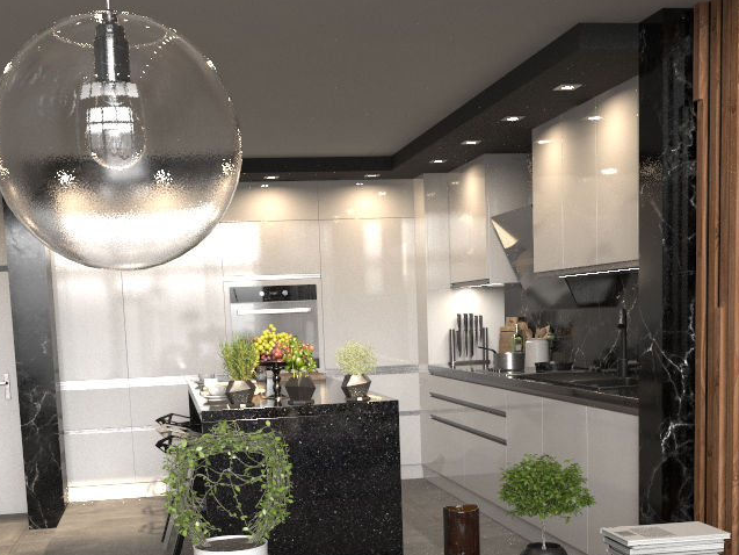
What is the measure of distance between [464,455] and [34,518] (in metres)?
3.07

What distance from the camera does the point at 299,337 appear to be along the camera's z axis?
772cm

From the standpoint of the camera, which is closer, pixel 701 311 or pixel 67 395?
pixel 701 311

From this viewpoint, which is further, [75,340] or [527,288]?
[75,340]

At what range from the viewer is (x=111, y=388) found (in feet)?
24.4

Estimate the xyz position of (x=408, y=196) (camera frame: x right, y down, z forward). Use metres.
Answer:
(0.30, -0.59, 7.94)

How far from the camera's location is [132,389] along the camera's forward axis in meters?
7.46

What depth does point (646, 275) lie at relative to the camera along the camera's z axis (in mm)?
4182

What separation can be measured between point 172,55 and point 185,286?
6.74 m

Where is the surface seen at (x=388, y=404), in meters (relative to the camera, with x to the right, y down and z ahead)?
(0.09, 0.58, 4.63)

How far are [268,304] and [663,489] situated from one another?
4.19 meters

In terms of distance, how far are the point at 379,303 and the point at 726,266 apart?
421cm

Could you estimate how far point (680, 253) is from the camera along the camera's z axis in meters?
4.07

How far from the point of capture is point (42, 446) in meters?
6.99

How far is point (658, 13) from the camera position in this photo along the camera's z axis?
162 inches

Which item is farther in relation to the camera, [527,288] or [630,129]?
[527,288]

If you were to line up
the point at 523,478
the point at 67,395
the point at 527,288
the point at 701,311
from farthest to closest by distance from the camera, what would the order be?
the point at 67,395 > the point at 527,288 > the point at 701,311 > the point at 523,478

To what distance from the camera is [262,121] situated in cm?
595

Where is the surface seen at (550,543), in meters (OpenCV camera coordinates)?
(0.57, 0.82, 3.09)

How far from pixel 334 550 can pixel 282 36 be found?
7.27 feet

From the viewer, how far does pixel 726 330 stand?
12.6 ft

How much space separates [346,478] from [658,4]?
90.7 inches

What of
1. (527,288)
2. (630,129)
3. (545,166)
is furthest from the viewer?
(527,288)
